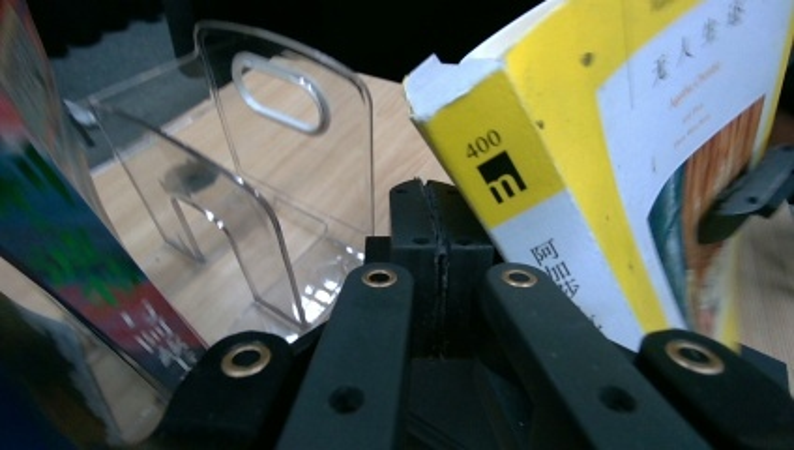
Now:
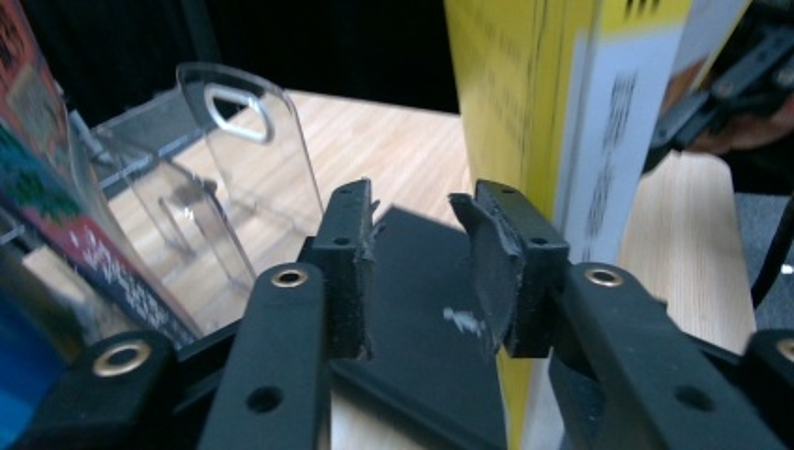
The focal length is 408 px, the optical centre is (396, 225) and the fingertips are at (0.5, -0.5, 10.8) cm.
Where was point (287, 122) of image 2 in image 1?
[351, 113]
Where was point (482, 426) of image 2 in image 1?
out of view
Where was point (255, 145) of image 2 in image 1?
[294, 133]
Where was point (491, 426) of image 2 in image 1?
out of view
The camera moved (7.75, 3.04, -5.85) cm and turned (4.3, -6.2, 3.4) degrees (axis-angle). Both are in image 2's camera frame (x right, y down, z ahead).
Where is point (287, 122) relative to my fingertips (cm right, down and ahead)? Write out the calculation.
Same point in image 1: (351, 113)
Lens distortion: small
With the camera's turn undone = (351, 113) rotated by (-4.3, 6.2, -3.4) degrees = (390, 147)
Shift in x = 390 - 287 = 103 px
Pixels from centre = 390 - 396 = -6 px
Depth = (focal length · move right - pixels from centre · move ahead) / shift = (408 · 7.75 - (-6) · (-5.85)) / 103 = (3162 - 35.1) / 103 = 3126.9 / 103 = 30.4 cm
Right of the camera = (x - centre x) · depth / focal length = (287 - 396) · 30.4 / 408 = -8.1 cm
Down from the camera = (y - centre y) · depth / focal length = (122 - 225) · 30.4 / 408 = -7.7 cm
Offset = (right, down, depth) - fingertips = (-8.1, -7.7, 30.4) - (0.5, -0.5, 10.8) = (-8.6, -7.2, 19.6) cm
Between the fingers? no
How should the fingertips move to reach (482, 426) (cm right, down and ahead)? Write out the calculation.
Same point in image 1: out of view, so can't triangulate
Depth ≈ 21.2 cm
Right of the camera = (x - centre x) · depth / focal length = (482 - 396) · 21.2 / 408 = 4.5 cm
Down from the camera = (y - centre y) · depth / focal length = (426 - 225) · 21.2 / 408 = 10.4 cm
Offset = (right, down, depth) - fingertips = (4.5, 10.4, 21.2) - (0.5, -0.5, 10.8) = (4.0, 10.9, 10.4) cm
Between the fingers? no
